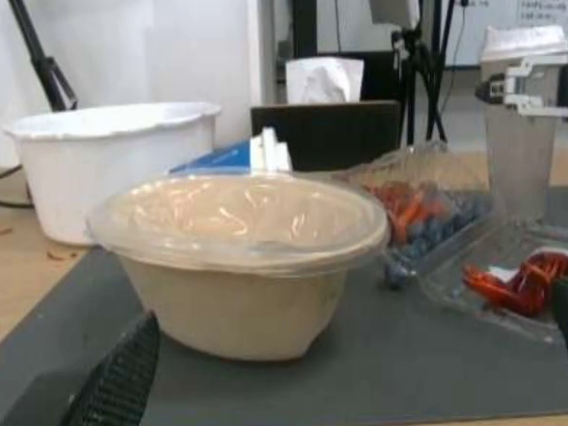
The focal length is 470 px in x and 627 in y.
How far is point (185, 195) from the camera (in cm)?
38.2
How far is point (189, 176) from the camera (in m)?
0.389
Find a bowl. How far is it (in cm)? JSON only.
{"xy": [240, 260], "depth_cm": 23.6}
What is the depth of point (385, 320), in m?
0.342
